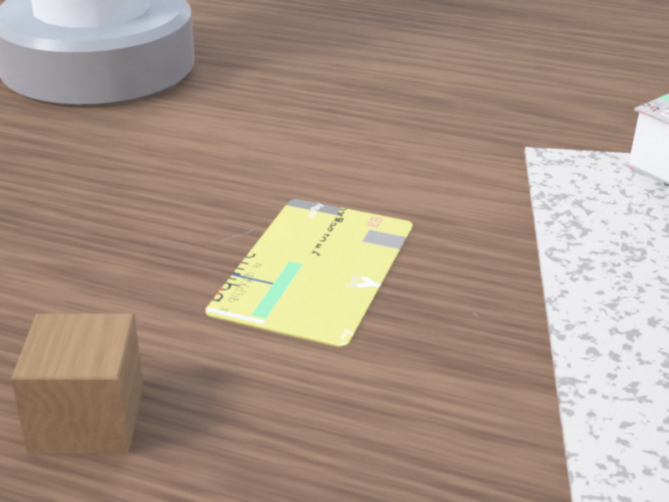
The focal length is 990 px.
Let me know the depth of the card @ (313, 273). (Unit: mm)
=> 373 millimeters
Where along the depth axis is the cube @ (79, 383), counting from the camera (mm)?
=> 279 millimeters
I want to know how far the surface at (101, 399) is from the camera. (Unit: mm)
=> 282 millimeters
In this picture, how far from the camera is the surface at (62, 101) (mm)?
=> 485 millimeters
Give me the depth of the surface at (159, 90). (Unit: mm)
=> 499 millimeters
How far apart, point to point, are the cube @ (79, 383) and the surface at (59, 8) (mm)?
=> 263 millimeters
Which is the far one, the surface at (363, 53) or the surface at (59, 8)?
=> the surface at (363, 53)
